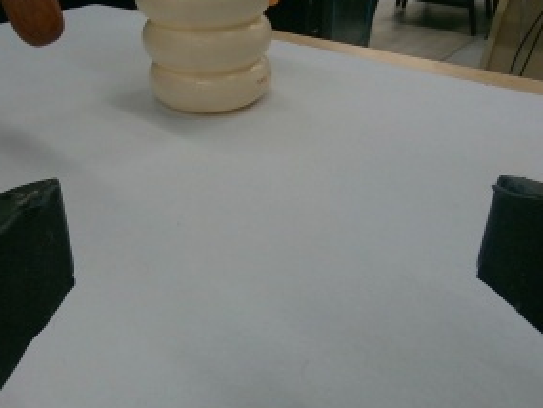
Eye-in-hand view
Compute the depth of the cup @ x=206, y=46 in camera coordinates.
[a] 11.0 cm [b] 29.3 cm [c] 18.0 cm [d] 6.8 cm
[b] 29.3 cm

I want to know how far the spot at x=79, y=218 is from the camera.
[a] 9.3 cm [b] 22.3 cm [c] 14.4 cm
[b] 22.3 cm

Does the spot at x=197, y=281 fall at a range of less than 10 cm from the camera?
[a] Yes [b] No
[b] No

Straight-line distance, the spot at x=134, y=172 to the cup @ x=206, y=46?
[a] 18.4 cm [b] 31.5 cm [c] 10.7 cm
[c] 10.7 cm

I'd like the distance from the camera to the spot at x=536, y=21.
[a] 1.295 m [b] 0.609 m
[a] 1.295 m

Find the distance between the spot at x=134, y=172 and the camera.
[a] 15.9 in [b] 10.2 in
[b] 10.2 in

